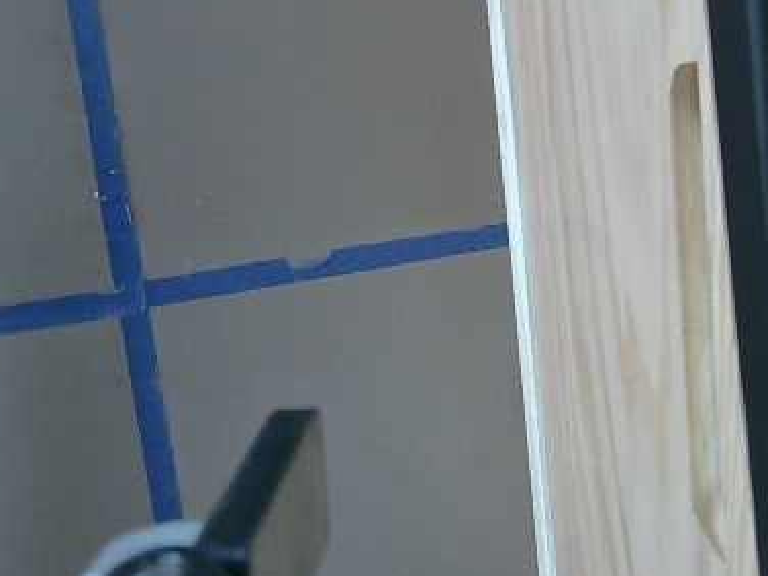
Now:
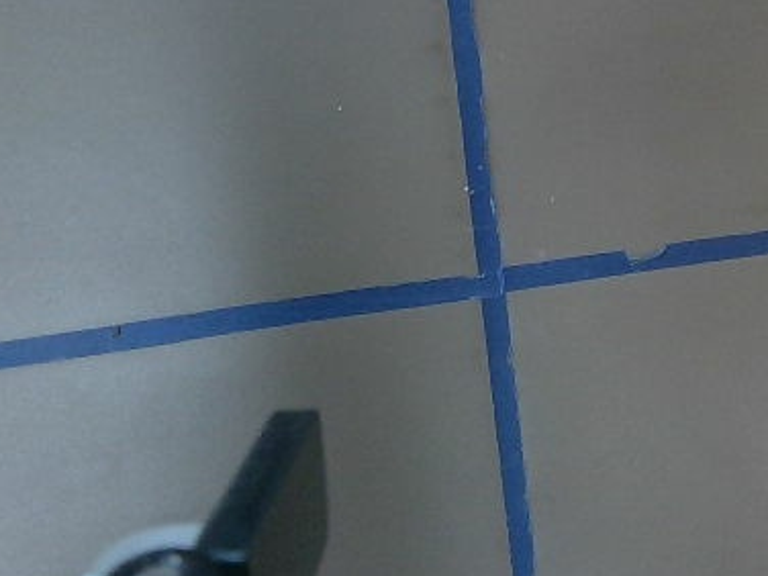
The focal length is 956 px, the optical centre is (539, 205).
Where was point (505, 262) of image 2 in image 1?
[146, 275]
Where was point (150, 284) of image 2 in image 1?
out of view
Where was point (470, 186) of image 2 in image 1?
[102, 192]
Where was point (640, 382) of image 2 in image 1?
[309, 400]
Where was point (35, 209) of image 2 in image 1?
out of view
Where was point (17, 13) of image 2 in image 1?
out of view
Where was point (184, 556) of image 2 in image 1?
on the gripper
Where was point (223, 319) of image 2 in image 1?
out of view
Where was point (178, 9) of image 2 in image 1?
out of view
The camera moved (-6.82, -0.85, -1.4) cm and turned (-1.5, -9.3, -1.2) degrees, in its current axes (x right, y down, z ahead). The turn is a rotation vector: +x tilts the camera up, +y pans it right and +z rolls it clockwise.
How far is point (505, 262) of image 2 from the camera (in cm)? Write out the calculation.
In image 1: (146, 275)
Lens distortion: small
Without the rotation = (146, 275) rotated by (1.5, 9.3, 1.2) degrees = (317, 241)
Shift in x = 317 - 505 = -188 px
Pixels from centre = 317 - 539 = -222 px
Depth = (focal length · move right - pixels from centre · move ahead) / shift = (956 · (-6.82) - (-222) · (-1.4)) / (-188) = (-6519.92 - 310.8) / (-188) = -6830.72 / (-188) = 36.3 cm
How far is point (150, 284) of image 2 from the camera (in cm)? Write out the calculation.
In image 1: out of view, so can't triangulate
Depth by eye ≈ 34.4 cm
